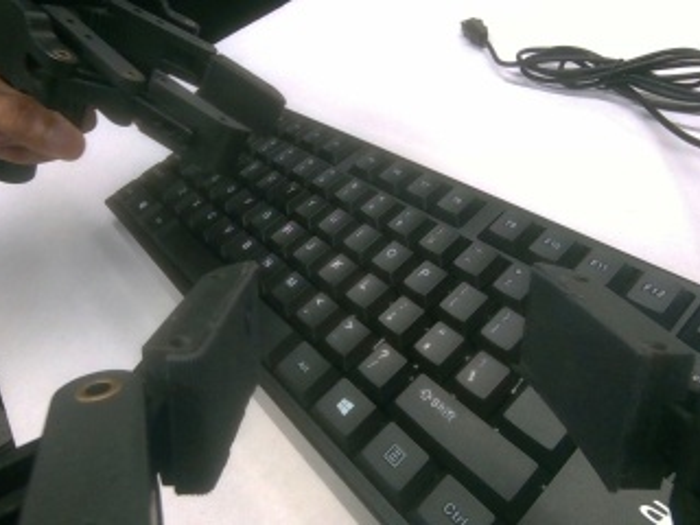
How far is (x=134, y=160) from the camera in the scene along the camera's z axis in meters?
0.356

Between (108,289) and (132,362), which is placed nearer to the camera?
(132,362)

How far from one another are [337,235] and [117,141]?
0.263 m

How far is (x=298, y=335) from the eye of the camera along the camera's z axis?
188 mm

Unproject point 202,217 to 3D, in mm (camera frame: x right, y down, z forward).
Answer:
(-79, -24, 254)

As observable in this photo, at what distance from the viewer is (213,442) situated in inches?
2.84

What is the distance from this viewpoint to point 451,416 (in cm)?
14.9

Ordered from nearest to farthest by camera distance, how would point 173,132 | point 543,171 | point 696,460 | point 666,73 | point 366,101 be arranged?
point 696,460
point 173,132
point 543,171
point 666,73
point 366,101

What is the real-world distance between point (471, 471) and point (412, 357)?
4.6 cm

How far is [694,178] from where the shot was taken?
217mm

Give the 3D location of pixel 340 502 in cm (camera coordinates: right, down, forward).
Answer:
(-0.3, 8.0, 15.8)

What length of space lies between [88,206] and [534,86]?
30.8cm

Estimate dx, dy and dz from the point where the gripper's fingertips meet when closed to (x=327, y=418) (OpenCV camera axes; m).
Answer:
(-0.016, 0.046, 0.048)

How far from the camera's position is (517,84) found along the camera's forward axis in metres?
0.305

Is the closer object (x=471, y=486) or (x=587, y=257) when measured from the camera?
(x=471, y=486)

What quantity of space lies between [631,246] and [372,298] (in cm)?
11.3

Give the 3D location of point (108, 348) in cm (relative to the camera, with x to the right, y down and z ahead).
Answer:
(-11.9, 4.3, 23.3)

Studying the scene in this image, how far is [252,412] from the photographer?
0.621 feet

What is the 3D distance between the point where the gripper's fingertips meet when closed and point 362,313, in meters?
0.076

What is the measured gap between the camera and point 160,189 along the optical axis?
0.941ft

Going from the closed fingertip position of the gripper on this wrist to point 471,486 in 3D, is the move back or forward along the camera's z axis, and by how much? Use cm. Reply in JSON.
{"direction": "forward", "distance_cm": 2.5}

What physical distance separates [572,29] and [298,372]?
316mm

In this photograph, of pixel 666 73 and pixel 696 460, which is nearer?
pixel 696 460

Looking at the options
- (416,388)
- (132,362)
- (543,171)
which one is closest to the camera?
(416,388)

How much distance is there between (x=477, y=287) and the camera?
0.182m

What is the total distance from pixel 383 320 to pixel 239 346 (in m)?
0.100

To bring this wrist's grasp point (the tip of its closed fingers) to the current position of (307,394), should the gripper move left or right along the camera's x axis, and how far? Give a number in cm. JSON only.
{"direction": "left", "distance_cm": 2.4}
